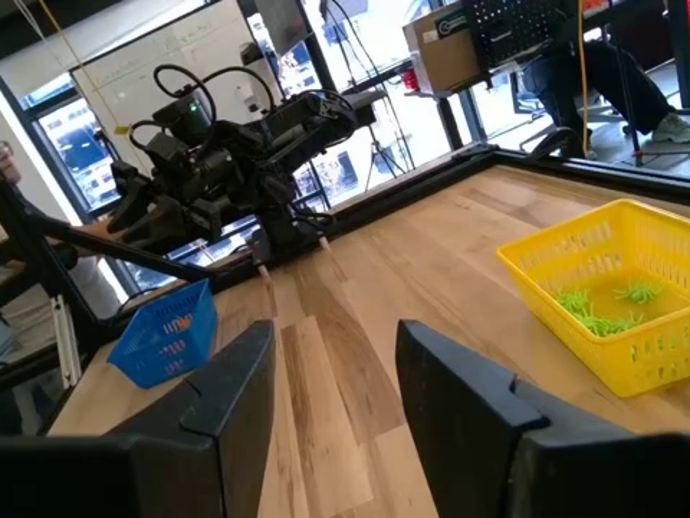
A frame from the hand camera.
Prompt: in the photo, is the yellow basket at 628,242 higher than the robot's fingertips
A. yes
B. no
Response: A

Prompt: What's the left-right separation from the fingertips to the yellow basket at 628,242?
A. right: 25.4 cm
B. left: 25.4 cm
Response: A

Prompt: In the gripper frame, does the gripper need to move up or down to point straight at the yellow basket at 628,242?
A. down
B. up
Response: A

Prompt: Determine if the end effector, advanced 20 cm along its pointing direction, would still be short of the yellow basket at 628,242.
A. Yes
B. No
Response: A

